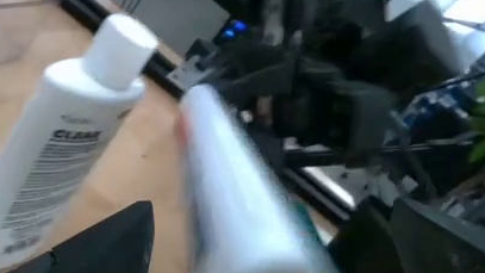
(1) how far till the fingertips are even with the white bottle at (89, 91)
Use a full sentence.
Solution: Moving straight along its axis, the tool tip reaches the level of the white bottle at (89, 91) after 86 mm.
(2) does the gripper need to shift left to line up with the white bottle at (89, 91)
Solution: Yes
